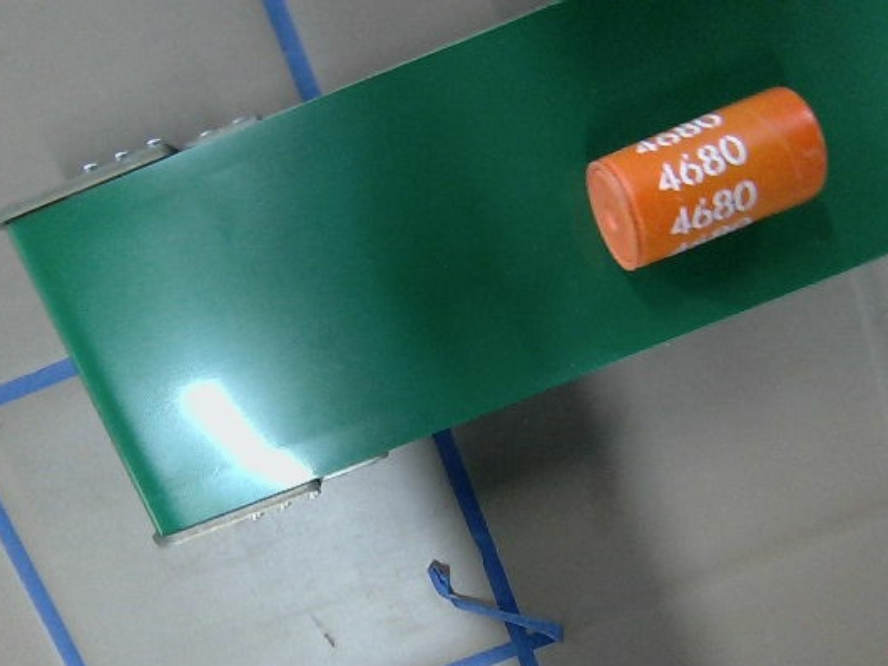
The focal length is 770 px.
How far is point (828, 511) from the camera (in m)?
0.44
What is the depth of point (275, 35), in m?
0.38
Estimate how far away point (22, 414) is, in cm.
40.5
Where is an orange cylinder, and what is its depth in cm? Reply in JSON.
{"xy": [743, 163], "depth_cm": 29.3}
